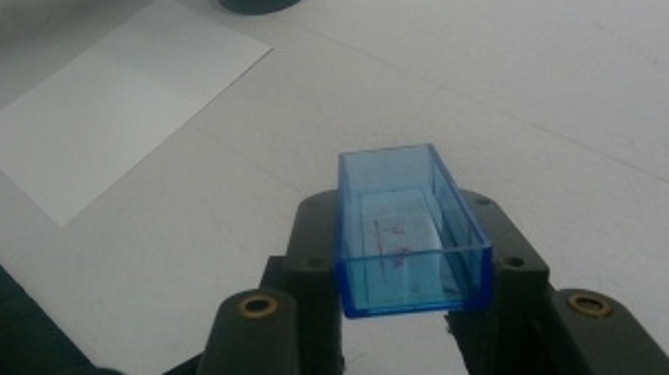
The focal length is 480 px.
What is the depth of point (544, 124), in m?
0.227
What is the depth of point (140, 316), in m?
0.196
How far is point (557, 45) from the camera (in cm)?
25.5
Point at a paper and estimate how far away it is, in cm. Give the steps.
Pixel: (67, 140)
Opposite edges: (14, 181), (204, 20)
Size in pixels = sqrt((204 - 14)**2 + (181 - 20)**2) = 249 px
Actual size ~ 14.4 cm
Depth = focal length * actual size / size in pixels = 480 * 14.4 / 249 = 27.8 cm
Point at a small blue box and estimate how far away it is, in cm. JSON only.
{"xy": [427, 265], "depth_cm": 7.8}
